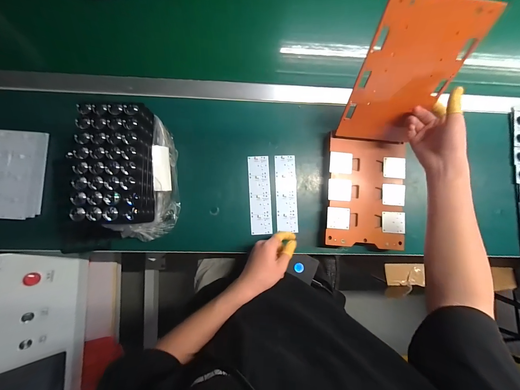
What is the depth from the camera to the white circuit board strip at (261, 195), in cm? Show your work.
Opposite edges: (258, 156), (261, 234)
True span across the line of sight ≈ 17.9 cm
Span in pixels = √((261 - 258)² + (234 - 156)²) = 78 px
Focal length ≈ 220 px
Depth = focal length × true span / span in pixels = 220 × 17.9 / 78 = 50.5 cm
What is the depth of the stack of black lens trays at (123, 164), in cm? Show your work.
Opposite edges: (123, 103), (123, 238)
True span across the line of sight ≈ 24.9 cm
Span in pixels = 238 - 103 = 135 px
Depth = focal length × true span / span in pixels = 220 × 24.9 / 135 = 40.6 cm
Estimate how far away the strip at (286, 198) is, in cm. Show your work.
Opposite edges: (285, 155), (287, 231)
True span across the line of sight ≈ 17.4 cm
Span in pixels = √((287 - 285)² + (231 - 155)²) = 76 px
Depth = focal length × true span / span in pixels = 220 × 17.4 / 76 = 50.4 cm
